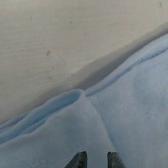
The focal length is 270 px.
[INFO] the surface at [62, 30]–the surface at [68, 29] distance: 0.004 meters
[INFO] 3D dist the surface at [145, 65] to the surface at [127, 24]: 0.039 meters
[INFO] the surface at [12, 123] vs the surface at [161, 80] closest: the surface at [12, 123]
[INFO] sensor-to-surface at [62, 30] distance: 0.198 meters
